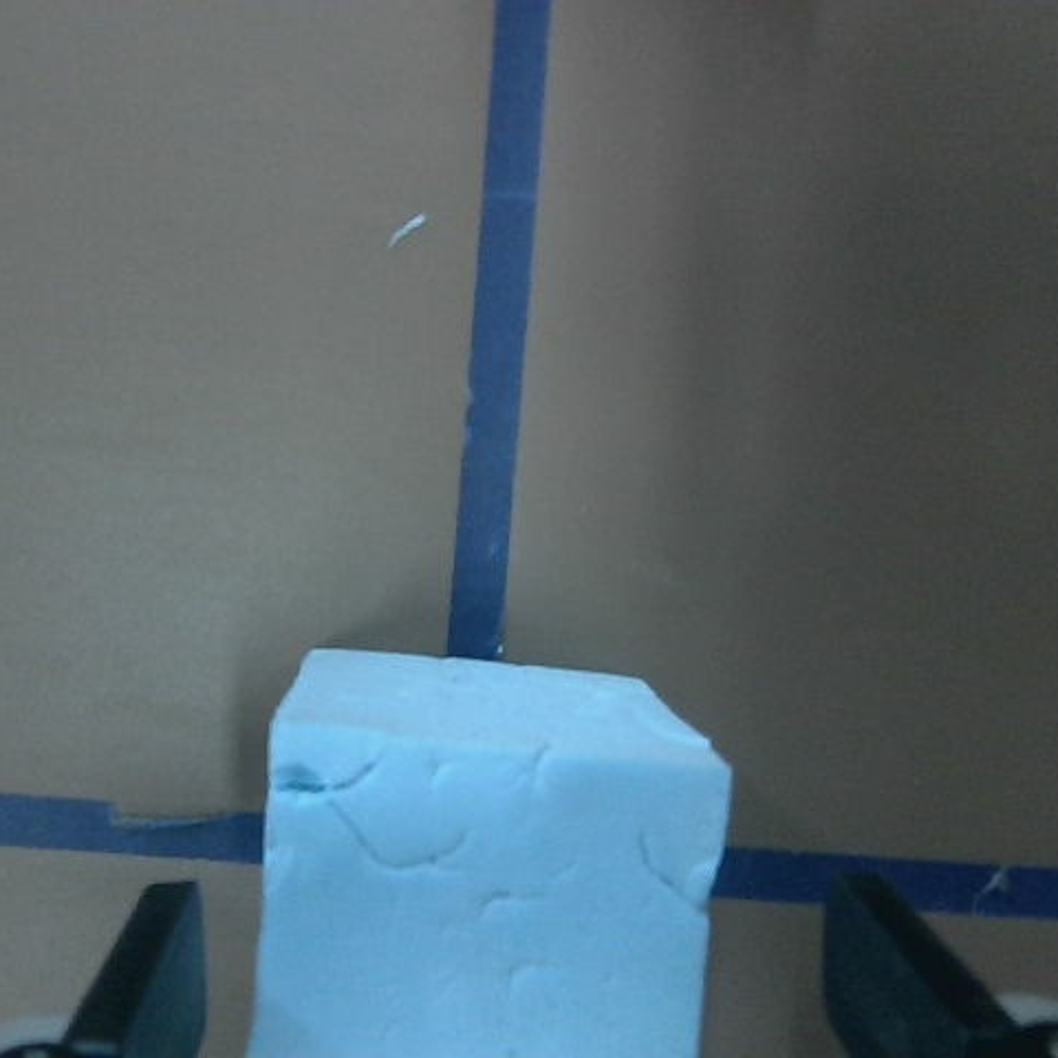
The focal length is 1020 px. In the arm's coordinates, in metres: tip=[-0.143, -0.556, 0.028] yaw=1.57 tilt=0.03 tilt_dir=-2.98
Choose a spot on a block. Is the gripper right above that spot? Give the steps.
Block: at (497, 836)
Where the gripper would land: (505, 898)
Gap right in the picture ≈ -0.003 m
Gap up in the picture ≈ 0.021 m
Picture right, in the arm's axes = (cos(yaw), sin(yaw)) = (cos(1.57), sin(1.57)) = (0.001, 1.000)
Picture up, in the arm's axes = (-sin(yaw), cos(yaw)) = (-1.000, 0.001)
Move = gap right × picture right + gap up × picture up = -0.003 × (0.001, 1.000) + 0.021 × (-1.000, 0.001) = (-0.021, -0.003) m
New position = tip + move = (-0.143, -0.556) + (-0.021, -0.003) = (-0.164, -0.559) m
Distance to move = √((-0.021)² + (-0.003)²) = 0.021 m
Lined up (within 0.02 m)? 0.021 ≥ 0.02, so no
